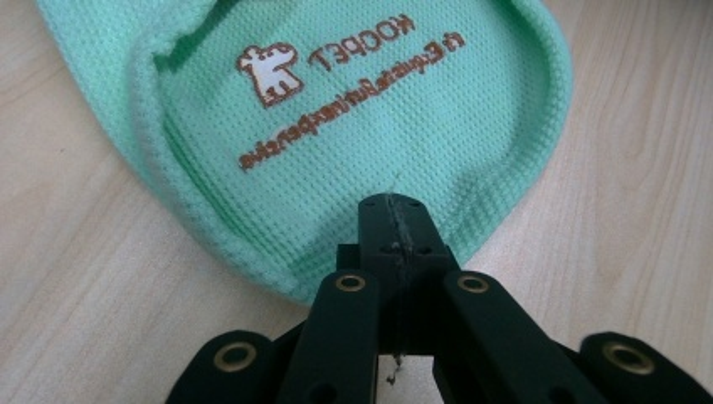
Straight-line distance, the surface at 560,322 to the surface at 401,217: 2.7 inches.
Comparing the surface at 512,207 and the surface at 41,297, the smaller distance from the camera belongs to the surface at 41,297.
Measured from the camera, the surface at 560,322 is 4.6 inches away.
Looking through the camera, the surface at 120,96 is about 3.6 inches away.
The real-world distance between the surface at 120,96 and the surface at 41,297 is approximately 2.2 inches.
